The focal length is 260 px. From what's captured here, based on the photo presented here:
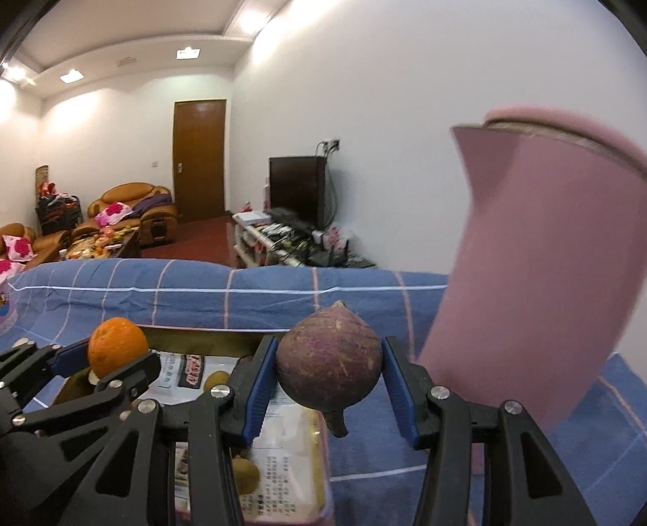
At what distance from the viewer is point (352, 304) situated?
0.242m

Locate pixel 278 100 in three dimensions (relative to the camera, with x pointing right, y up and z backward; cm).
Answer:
(-43.0, 154.1, -207.4)

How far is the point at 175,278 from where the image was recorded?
0.834ft

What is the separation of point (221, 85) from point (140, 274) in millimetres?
4616

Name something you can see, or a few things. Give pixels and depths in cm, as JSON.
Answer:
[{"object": "purple round root-like fruit", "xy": [330, 360], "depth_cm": 9.0}, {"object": "orange", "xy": [118, 346], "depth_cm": 10.9}, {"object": "tall pink container", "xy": [535, 272], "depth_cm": 7.9}]

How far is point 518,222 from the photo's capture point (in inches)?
3.27

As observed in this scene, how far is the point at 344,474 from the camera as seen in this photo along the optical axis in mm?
125

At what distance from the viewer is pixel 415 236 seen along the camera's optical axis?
3.651 ft

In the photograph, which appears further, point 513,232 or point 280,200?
point 280,200

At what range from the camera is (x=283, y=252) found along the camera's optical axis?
1439mm

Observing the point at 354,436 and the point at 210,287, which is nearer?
the point at 354,436

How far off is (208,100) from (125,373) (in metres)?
4.664

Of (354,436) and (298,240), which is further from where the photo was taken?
(298,240)

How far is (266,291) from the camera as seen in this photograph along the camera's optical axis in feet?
0.816

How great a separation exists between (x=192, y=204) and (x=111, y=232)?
2.424m

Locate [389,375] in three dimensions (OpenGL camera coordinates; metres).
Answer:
(0.026, -0.044, -0.093)

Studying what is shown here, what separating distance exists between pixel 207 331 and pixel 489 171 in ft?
0.734

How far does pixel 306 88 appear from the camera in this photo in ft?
5.412
